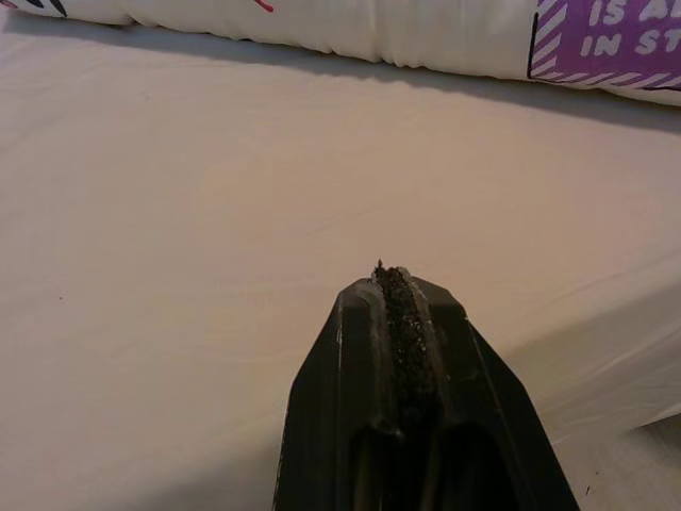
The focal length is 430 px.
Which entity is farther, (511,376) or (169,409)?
(169,409)

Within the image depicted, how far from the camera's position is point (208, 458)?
148 mm

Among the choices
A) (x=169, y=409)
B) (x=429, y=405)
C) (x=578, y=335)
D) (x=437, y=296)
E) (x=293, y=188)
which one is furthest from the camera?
(x=293, y=188)

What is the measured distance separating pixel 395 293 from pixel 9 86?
309mm

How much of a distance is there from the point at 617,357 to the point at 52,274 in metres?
0.251

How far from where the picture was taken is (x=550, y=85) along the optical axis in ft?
0.790

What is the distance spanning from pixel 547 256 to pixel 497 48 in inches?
4.42

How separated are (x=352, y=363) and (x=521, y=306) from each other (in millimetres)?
125

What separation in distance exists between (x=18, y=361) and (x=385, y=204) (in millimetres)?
163

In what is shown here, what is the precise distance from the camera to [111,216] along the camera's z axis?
0.665 feet

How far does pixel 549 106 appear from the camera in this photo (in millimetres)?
233

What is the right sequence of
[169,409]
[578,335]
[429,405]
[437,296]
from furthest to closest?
[578,335] → [169,409] → [437,296] → [429,405]

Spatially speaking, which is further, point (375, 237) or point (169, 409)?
point (375, 237)

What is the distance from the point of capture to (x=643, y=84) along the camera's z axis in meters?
0.208

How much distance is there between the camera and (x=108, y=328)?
6.63 inches

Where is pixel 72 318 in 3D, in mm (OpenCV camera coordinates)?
(-109, 28, 171)

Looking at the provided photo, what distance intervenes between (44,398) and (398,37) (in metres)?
0.234

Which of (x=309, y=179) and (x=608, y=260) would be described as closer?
(x=608, y=260)

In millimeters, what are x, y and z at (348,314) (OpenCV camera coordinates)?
(1, 12, 79)

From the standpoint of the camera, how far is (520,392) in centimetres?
6.7

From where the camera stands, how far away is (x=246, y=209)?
20.4 centimetres

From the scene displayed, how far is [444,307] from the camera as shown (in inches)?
3.13

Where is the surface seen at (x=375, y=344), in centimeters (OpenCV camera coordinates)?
(0.5, 1.6, 7.1)
